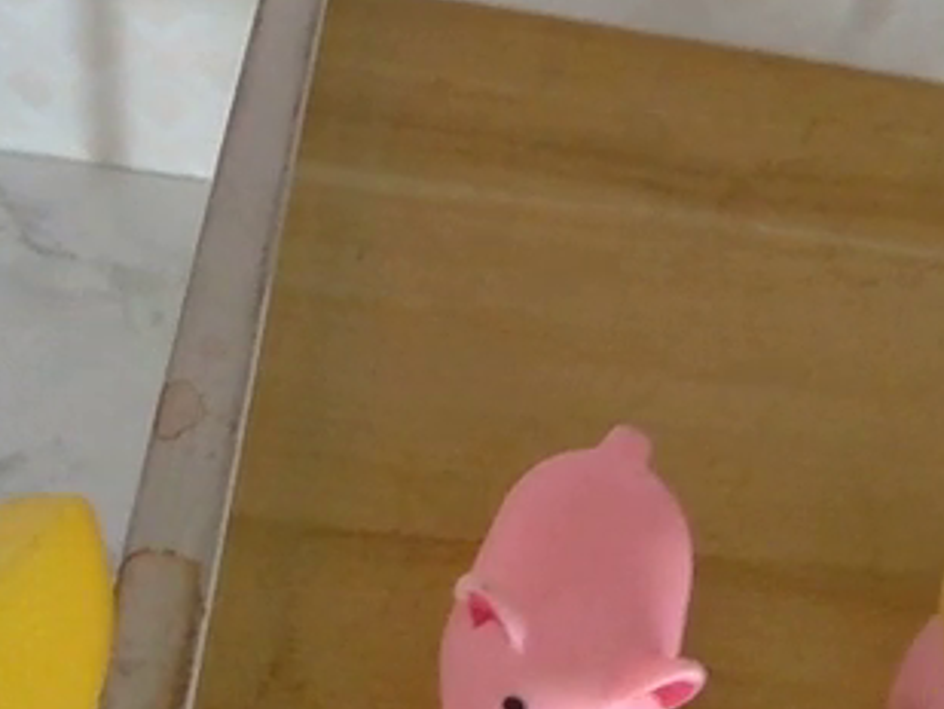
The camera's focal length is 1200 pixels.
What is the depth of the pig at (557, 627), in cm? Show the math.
Actual size ~ 3.2 cm
Endpoints: (441, 640), (684, 613)
Size in pixels = sqrt((684 - 441)**2 + (640 - 613)**2) = 244 px
Depth = focal length * actual size / size in pixels = 1200 * 3.2 / 244 = 15.7 cm
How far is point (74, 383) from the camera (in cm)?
55.1
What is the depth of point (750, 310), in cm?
22.4
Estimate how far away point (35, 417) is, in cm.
53.6
